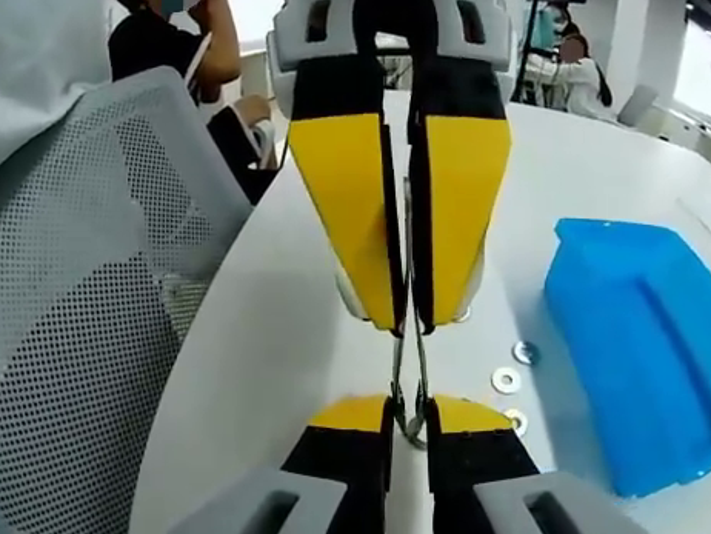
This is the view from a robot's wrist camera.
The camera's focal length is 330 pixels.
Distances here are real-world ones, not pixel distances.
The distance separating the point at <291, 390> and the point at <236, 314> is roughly 2.6 inches.
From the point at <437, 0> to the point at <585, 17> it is 184.3 inches.
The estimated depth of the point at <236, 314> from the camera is 7.7 inches.
